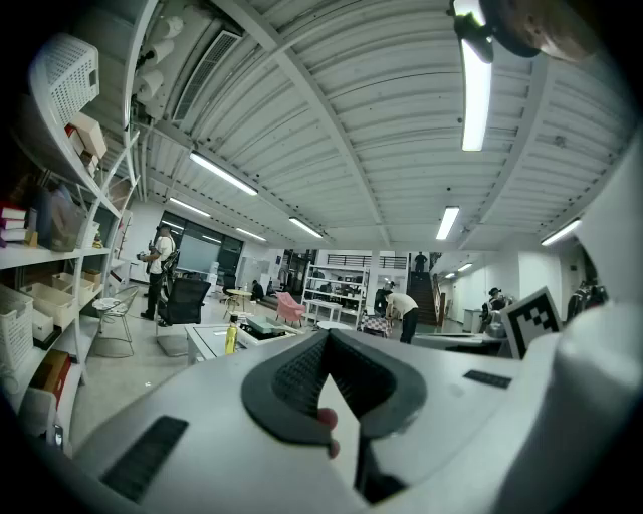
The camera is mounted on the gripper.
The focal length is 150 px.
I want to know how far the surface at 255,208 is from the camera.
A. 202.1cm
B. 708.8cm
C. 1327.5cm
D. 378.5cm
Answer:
D
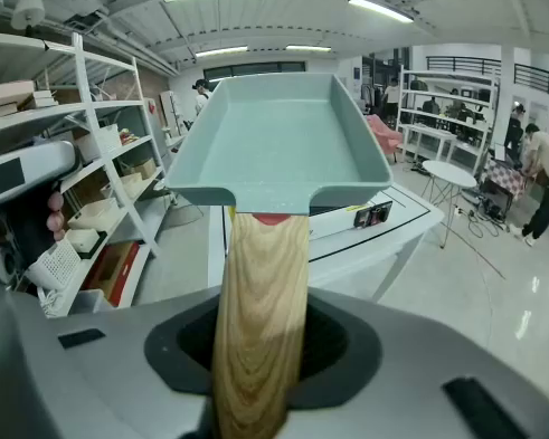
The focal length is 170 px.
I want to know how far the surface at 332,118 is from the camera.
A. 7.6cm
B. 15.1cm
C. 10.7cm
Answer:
B
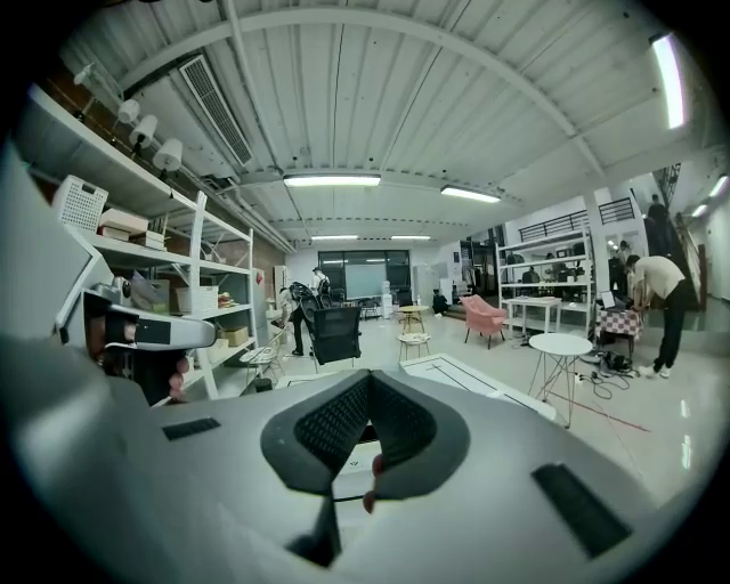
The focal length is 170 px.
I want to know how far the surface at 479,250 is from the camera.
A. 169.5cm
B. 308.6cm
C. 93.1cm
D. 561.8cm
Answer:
D
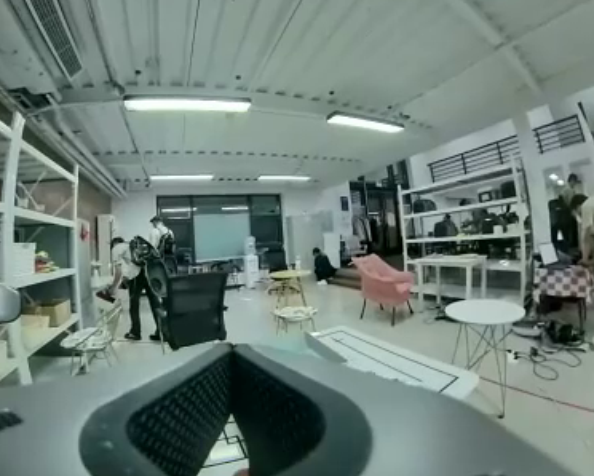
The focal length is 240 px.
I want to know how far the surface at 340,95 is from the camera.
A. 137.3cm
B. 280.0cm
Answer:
B
